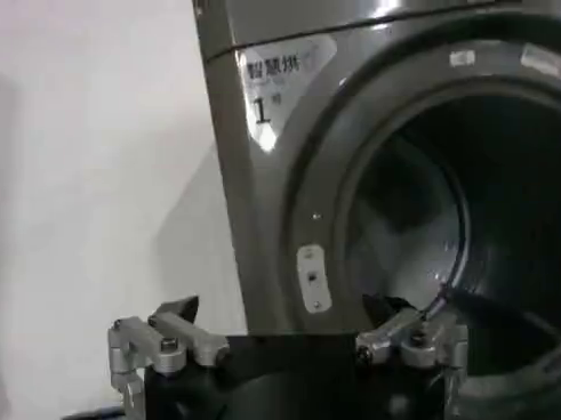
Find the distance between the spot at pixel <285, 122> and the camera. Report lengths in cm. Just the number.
53

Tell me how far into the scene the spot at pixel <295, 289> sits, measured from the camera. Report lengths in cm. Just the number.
54

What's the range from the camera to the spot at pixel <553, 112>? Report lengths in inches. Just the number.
22

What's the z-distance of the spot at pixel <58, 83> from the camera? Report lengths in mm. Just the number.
1334

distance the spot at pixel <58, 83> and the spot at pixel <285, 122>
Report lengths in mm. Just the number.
1190

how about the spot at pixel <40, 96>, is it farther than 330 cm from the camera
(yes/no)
no

